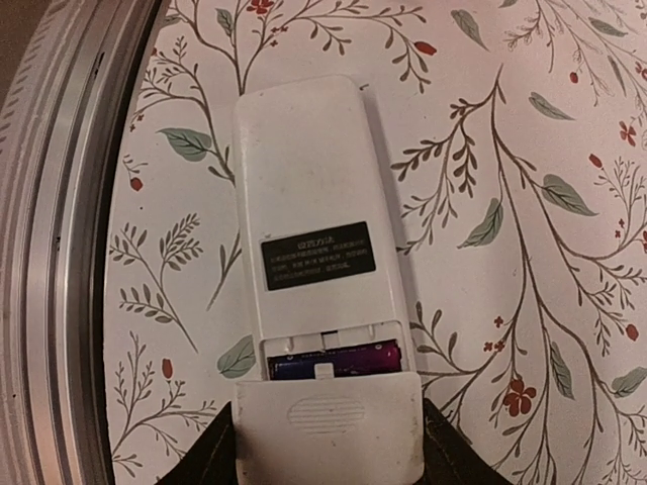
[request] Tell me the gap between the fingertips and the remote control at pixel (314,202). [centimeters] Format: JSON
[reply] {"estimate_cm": 7.0}
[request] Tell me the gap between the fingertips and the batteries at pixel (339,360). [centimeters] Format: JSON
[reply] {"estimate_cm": 2.1}
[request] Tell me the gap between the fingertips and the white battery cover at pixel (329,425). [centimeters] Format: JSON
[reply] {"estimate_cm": 1.6}
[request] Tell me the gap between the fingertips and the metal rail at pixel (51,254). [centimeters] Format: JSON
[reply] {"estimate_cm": 16.8}
